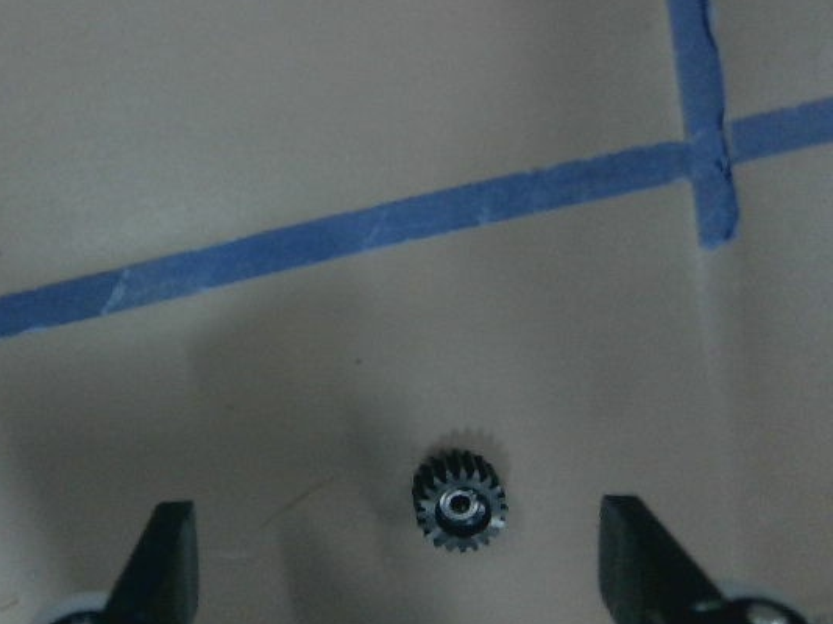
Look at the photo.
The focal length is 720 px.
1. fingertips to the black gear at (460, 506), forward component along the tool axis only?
The forward offset of the black gear at (460, 506) from the gripper's fingertips along the approach axis is 1.9 centimeters.
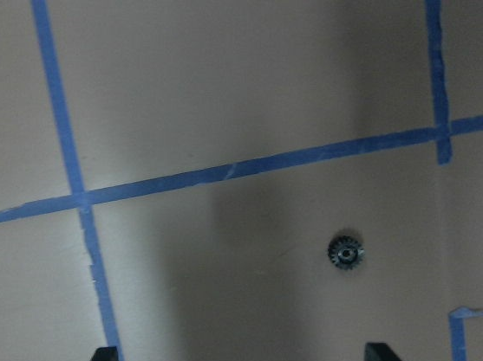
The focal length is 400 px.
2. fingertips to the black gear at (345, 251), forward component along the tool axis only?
The forward offset of the black gear at (345, 251) from the gripper's fingertips along the approach axis is 11.8 centimeters.
